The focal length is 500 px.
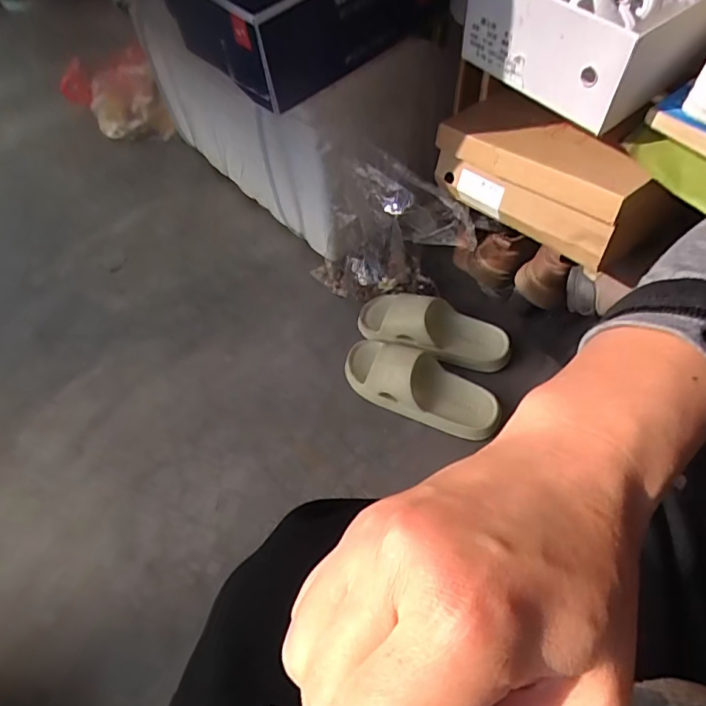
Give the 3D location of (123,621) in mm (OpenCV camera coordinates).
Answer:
(-300, 351, 657)

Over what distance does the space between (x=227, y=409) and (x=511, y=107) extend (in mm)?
578

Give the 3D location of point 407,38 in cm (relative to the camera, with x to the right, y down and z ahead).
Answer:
(7.1, -40.9, 65.3)

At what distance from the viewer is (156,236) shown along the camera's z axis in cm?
98.7

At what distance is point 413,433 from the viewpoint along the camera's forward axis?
779 mm

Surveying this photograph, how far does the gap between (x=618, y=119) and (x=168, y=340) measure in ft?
2.393

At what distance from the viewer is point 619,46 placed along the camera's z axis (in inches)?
17.98

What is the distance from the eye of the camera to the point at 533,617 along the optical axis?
0.118 metres

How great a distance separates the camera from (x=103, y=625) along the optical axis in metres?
0.656

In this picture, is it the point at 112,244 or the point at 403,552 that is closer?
the point at 403,552

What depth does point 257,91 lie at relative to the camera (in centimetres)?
60.3

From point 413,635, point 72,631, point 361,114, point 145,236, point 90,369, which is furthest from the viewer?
point 145,236

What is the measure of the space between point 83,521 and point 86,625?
137mm

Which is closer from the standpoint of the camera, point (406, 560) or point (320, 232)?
point (406, 560)

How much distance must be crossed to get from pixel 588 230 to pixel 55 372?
86.1 cm

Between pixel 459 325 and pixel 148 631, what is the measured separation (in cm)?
62.6

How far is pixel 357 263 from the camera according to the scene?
845 mm

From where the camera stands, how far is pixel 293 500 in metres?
0.744

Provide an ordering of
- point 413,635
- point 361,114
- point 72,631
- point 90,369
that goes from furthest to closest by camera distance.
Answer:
point 90,369 → point 361,114 → point 72,631 → point 413,635

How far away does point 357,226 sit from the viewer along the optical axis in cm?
79.6

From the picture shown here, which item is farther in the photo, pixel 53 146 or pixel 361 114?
pixel 53 146

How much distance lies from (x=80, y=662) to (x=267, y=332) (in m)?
0.534

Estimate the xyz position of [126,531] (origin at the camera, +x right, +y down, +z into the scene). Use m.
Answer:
(-0.322, 0.254, 0.714)
